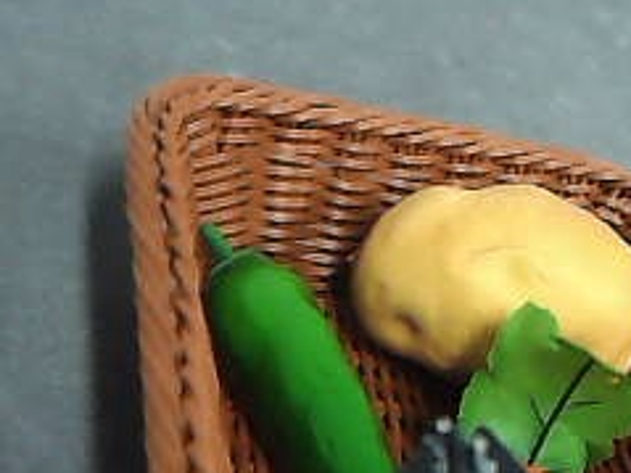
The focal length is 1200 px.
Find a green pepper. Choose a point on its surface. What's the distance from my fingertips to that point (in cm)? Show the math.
Where the fingertips would meet: at (462, 468), depth: about 13.3 cm
Green pepper: at (299, 389), depth: about 31.3 cm
Forward = object depth - fingertip depth = 31.3 - 13.3 = 18.0 cm
Right of the fingertips: about -4.3 cm
Down from the fingertips: about 1.6 cm
Distance = sqrt(forward^2 + right^2 + down^2) = sqrt(18.0^2 + (-4.3)^2 + 1.6^2) = 18.6 cm
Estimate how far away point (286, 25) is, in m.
0.523
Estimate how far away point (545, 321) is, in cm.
32.4
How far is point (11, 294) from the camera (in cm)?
34.9
